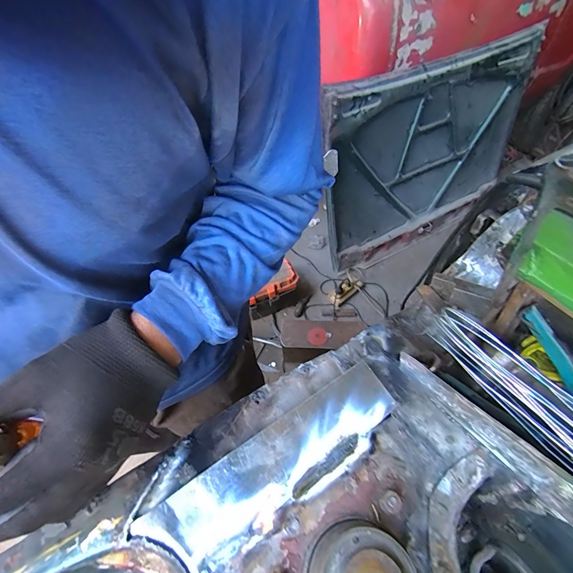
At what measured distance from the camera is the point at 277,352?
1.440 meters

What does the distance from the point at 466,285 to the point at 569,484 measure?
0.260 metres

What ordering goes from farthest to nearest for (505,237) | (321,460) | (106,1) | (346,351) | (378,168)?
(378,168) > (505,237) > (346,351) > (321,460) > (106,1)

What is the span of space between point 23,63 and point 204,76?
0.087 m

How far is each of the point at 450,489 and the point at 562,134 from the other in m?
2.625

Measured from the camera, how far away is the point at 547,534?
31.1 cm

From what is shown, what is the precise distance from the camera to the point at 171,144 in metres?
0.207

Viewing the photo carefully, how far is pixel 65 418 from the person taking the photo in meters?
0.194

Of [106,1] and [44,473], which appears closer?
[106,1]

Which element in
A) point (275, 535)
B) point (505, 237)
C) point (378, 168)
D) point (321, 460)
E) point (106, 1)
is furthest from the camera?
point (378, 168)

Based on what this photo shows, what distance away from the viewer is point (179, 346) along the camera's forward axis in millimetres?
260

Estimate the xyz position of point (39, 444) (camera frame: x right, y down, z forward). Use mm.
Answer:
(-144, 92, 188)

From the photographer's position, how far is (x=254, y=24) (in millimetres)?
185

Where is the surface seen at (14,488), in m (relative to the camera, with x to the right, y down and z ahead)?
(-0.151, 0.112, 0.180)

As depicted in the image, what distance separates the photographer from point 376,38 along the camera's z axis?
1160 mm

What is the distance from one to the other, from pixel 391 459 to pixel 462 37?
163.6 centimetres

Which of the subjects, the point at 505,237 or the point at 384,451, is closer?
the point at 384,451

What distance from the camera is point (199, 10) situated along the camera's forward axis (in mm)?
164

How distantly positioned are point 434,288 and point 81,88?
474mm

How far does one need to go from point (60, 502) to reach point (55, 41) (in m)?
0.251

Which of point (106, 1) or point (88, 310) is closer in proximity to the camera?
point (106, 1)

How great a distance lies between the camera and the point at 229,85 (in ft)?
0.659

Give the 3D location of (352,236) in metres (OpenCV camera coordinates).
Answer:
(0.347, -0.265, 1.702)
